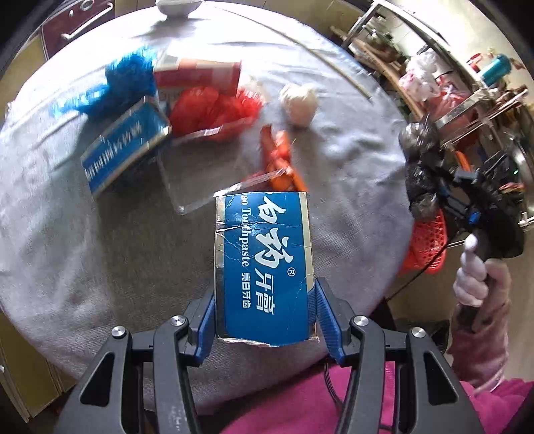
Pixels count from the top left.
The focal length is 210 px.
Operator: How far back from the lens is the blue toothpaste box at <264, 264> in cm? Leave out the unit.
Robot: 10
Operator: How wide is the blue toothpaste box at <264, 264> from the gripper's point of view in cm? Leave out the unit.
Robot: 5
